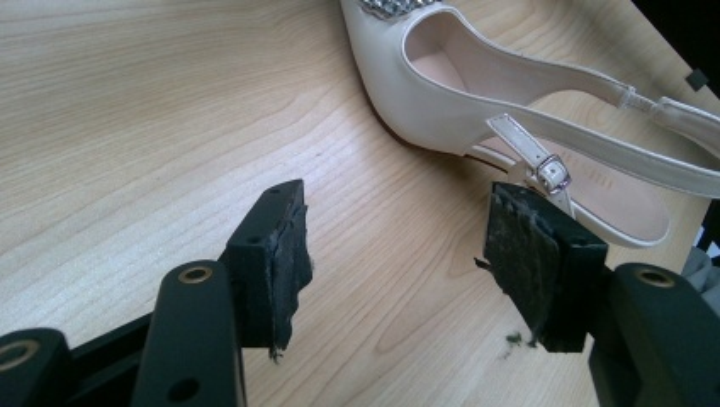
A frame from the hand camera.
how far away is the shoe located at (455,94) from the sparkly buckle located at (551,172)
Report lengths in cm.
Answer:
5.9 cm
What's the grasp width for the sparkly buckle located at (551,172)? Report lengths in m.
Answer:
0.012 m
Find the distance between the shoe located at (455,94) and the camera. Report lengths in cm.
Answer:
18.1 cm
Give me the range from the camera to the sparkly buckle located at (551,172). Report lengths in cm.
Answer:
15.4 cm
